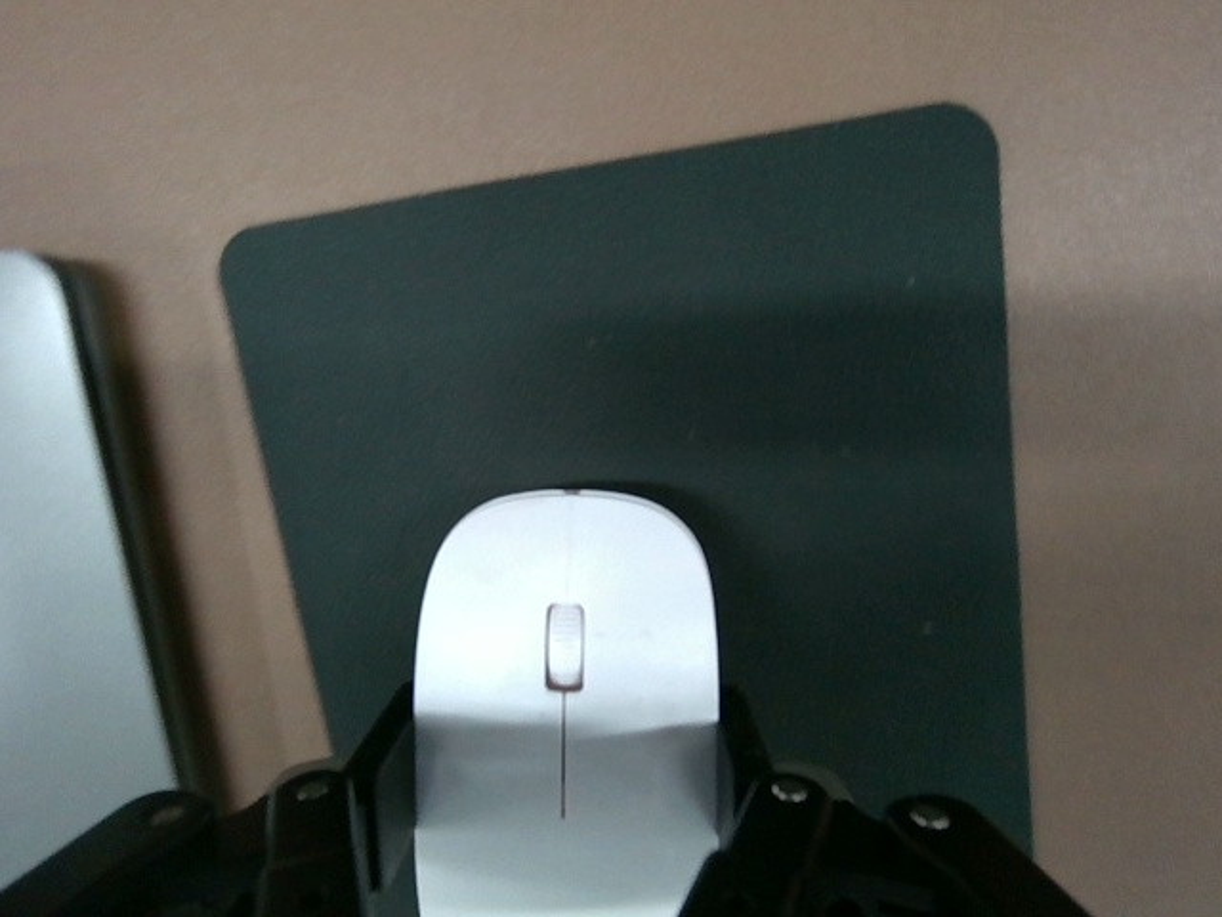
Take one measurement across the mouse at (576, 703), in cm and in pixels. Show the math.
True size ≈ 5.6 cm
Endpoints: (415, 703), (716, 703)
Apparent size = 716 - 415 = 301 px
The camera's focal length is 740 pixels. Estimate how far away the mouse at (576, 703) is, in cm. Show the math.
Depth = focal length × true size / apparent size = 740 × 5.6 / 301 = 13.8 cm
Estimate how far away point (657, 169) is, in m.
0.149
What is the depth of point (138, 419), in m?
0.169
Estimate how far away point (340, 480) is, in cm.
16.7
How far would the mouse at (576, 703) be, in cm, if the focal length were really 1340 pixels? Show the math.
Depth = focal length × true size / apparent size = 1340 × 5.6 / 301 = 24.9 cm
